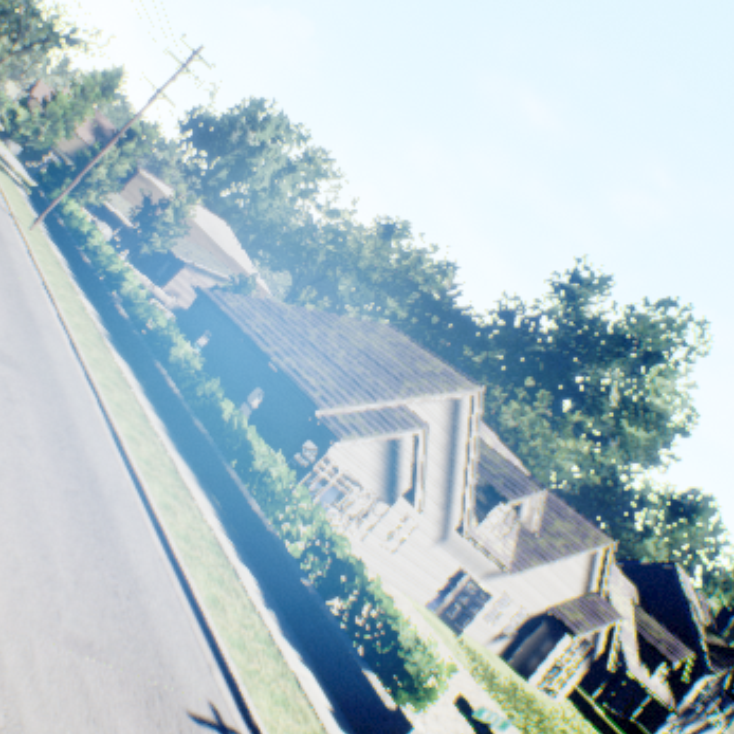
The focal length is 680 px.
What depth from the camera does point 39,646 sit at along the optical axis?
7618 mm

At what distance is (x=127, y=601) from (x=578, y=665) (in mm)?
33006

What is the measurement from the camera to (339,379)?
23684 millimetres

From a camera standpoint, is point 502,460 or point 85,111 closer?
point 502,460

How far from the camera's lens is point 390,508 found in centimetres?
2646

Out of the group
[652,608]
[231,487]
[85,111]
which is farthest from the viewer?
[85,111]

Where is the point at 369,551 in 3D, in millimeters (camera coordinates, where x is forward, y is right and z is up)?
(26845, -134, -6613)

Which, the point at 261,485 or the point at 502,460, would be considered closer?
the point at 261,485

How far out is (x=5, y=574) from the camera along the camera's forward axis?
26.5 feet

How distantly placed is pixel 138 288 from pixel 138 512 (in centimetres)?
1673

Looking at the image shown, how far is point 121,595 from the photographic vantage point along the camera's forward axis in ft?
33.0

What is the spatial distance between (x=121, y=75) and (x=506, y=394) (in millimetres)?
55152

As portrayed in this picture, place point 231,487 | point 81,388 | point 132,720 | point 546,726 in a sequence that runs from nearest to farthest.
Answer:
point 132,720 → point 81,388 → point 231,487 → point 546,726

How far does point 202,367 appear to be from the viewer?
24087 millimetres

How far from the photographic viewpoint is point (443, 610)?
31203 millimetres

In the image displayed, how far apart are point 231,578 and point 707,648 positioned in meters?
49.1

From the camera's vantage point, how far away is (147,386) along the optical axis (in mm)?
22103

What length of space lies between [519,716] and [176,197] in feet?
118

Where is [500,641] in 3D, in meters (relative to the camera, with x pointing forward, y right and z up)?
(35.23, 5.87, -12.45)

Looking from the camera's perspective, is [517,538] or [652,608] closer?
[517,538]

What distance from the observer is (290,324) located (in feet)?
89.7

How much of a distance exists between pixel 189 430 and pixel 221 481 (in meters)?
2.49

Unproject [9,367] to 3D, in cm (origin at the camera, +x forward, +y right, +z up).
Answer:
(1356, -755, 1)
